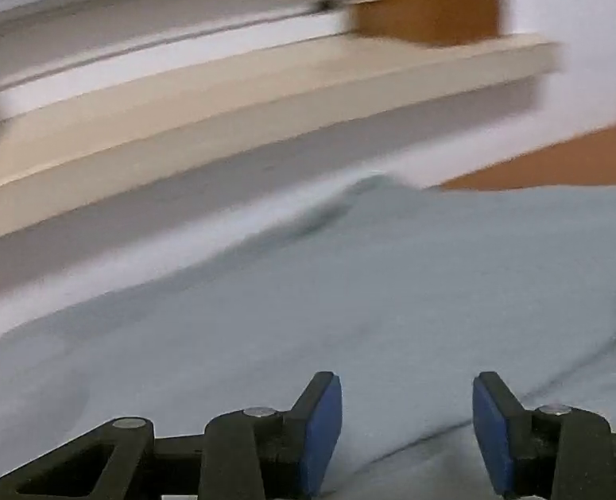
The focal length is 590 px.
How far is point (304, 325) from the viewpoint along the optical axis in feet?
1.00

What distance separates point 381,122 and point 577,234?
6.29 inches

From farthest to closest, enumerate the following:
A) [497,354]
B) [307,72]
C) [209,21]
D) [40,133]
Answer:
[209,21] > [307,72] > [40,133] > [497,354]

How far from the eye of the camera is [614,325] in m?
0.28

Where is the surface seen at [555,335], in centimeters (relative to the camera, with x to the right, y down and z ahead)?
(12.3, 4.4, 27.9)

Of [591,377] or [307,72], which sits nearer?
[591,377]

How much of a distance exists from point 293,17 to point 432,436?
0.35 m

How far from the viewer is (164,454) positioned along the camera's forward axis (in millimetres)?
97

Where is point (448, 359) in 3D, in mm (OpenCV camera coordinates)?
(66, 52, 275)

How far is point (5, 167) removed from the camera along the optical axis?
285 mm

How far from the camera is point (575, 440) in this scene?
88 mm

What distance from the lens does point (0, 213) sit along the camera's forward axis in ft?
0.89

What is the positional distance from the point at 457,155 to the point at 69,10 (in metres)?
0.32

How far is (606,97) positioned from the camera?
1.817 ft

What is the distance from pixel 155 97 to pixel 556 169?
1.101ft

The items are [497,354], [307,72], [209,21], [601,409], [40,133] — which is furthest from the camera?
[209,21]

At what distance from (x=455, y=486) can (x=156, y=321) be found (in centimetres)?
17.4

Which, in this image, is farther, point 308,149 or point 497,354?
point 308,149

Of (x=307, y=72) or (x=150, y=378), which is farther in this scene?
(x=307, y=72)

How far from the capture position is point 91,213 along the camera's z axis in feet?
1.11

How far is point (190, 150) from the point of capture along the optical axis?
0.31 metres

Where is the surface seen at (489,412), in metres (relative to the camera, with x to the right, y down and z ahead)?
(0.037, 0.034, 0.117)

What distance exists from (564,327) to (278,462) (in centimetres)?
22.9
